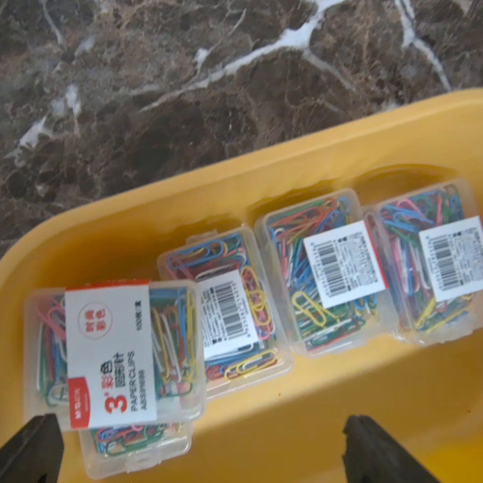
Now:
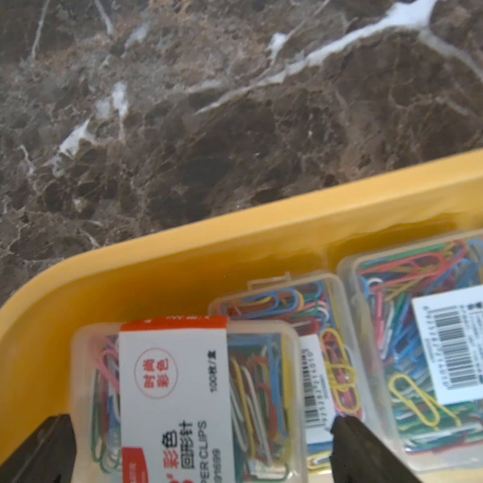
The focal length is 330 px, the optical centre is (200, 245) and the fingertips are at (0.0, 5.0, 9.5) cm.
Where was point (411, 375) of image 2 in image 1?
[307, 293]
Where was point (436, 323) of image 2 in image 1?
[319, 254]
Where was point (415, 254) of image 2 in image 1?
[304, 209]
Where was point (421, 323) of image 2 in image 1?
[310, 255]
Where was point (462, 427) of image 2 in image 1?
[340, 323]
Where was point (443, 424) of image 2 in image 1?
[328, 324]
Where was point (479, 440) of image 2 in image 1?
[351, 330]
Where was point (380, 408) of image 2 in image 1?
[287, 321]
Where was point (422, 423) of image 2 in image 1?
[316, 326]
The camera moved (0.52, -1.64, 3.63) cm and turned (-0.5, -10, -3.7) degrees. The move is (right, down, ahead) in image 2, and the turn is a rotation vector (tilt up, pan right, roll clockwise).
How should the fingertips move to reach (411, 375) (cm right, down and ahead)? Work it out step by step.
Match in image 1: (307, 293)
Lens distortion: small
With the camera's turn undone = (307, 293) rotated by (0.5, 10, 3.7) degrees = (371, 303)
Shift in y = 303 - 375 = -72 px
Pixels from centre = 303 - 245 = 58 px
Depth = (focal length * move down - pixels from centre * move ahead) / shift = (330 * (-1.64) - 58 * 3.63) / (-72) = (-541.2 - 210.54) / (-72) = -751.74 / (-72) = 10.4 cm
Right of the camera: about 6.7 cm
Down from the camera: about 3.9 cm
From the fingertips = (right, down, depth) - fingertips = (6.7, 3.9, 10.4) - (0.0, 5.0, 9.5) = (6.7, -1.1, 0.9) cm
Would closing now pinch that exact spot? no
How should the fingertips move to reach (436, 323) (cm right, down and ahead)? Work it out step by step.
Match in image 1: (319, 254)
Lens distortion: small
With the camera's turn undone = (319, 254) rotated by (0.5, 10, 3.7) degrees = (388, 262)
Shift in y = 262 - 323 = -61 px
Pixels from centre = 262 - 245 = 17 px
Depth = (focal length * move down - pixels from centre * move ahead) / shift = (330 * (-1.64) - 17 * 3.63) / (-61) = (-541.2 - 61.71) / (-61) = -602.91 / (-61) = 9.9 cm
Right of the camera = (x - centre x) * depth / focal length = (436 - 200) * 9.9 / 330 = 7.1 cm
Down from the camera = (y - centre y) * depth / focal length = (323 - 245) * 9.9 / 330 = 2.3 cm
From the fingertips = (right, down, depth) - fingertips = (7.1, 2.3, 9.9) - (0.0, 5.0, 9.5) = (7.1, -2.7, 0.4) cm
Would closing now pinch that exact spot? no
